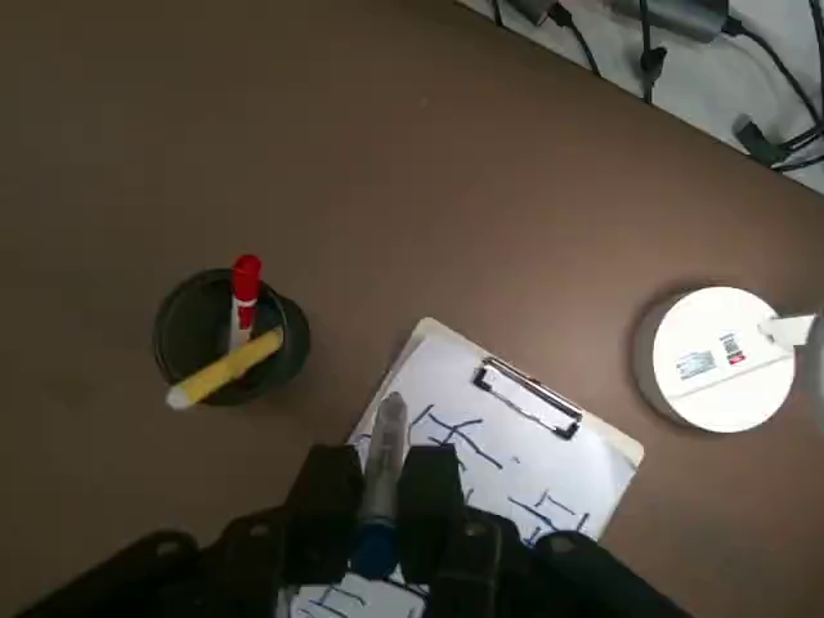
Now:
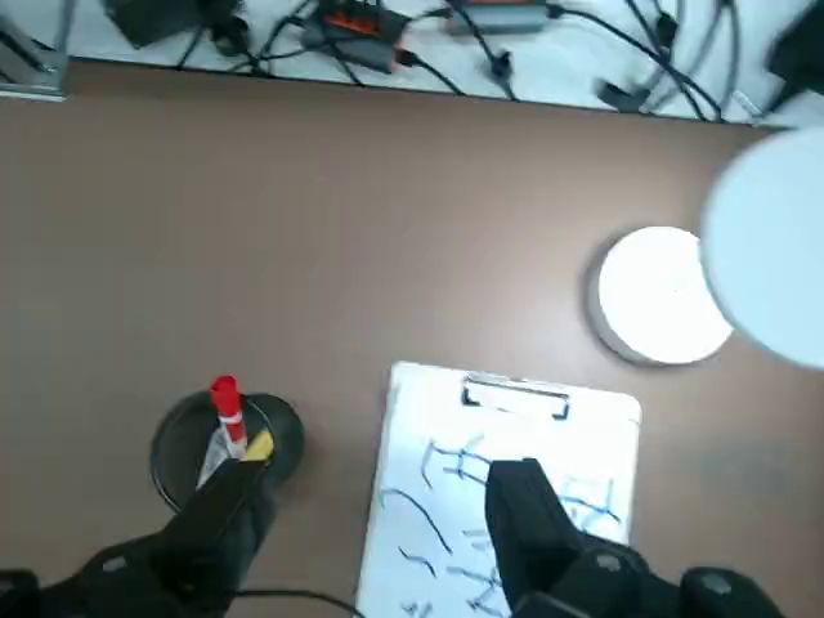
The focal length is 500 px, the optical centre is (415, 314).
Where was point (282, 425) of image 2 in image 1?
[294, 332]
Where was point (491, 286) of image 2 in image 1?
[548, 280]
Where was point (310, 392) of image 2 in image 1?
[332, 311]
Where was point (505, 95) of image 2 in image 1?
[641, 95]
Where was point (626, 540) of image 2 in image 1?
hidden
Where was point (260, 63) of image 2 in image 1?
out of view
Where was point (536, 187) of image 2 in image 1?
[633, 200]
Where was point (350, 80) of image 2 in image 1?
[493, 16]
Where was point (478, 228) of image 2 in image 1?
[559, 218]
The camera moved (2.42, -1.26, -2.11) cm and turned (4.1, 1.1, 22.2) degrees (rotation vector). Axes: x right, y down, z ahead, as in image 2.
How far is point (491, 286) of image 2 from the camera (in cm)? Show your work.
Match in image 1: (548, 280)
Lens distortion: small
Without the rotation = (548, 280) rotated by (-4.1, -1.1, -22.2) degrees = (522, 270)
Shift in x = 522 - 491 = 31 px
Pixels from centre = 522 - 415 = 107 px
Depth = (focal length * move right - pixels from centre * move ahead) / shift = (500 * 2.42 - 107 * (-2.11)) / 31 = (1210 - (-225.77)) / 31 = 1435.77 / 31 = 46.3 cm
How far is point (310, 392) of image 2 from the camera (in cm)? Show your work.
Match in image 1: (332, 311)
Lens distortion: small
Without the rotation = (332, 311) rotated by (-4.1, -1.1, -22.2) degrees = (334, 380)
Shift in x = 334 - 310 = 24 px
Pixels from centre = 334 - 415 = -81 px
Depth = (focal length * move right - pixels from centre * move ahead) / shift = (500 * 2.42 - (-81) * (-2.11)) / 24 = (1210 - 170.91) / 24 = 1039.09 / 24 = 43.3 cm
